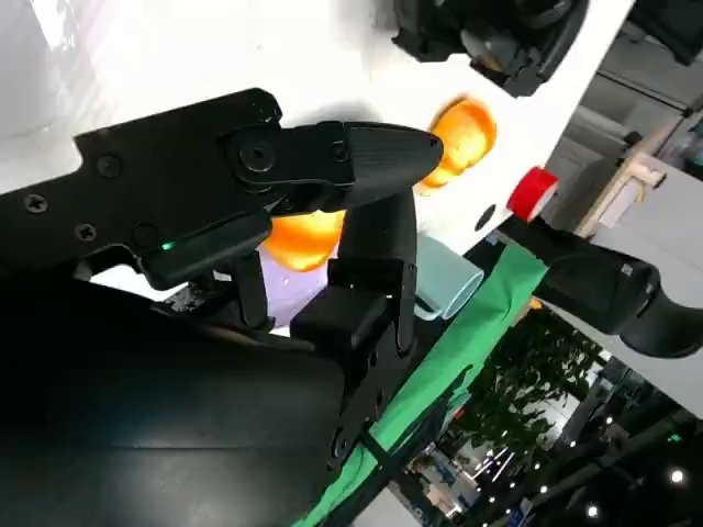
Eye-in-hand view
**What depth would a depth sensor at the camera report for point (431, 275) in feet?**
1.8 ft

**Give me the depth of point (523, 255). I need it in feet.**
4.1 ft

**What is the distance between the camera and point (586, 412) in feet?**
14.6 ft

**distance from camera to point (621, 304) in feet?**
4.4 ft

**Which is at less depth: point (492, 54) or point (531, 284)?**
Point (492, 54)

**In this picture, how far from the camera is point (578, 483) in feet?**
14.4 ft

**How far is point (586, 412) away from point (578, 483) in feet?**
2.4 ft

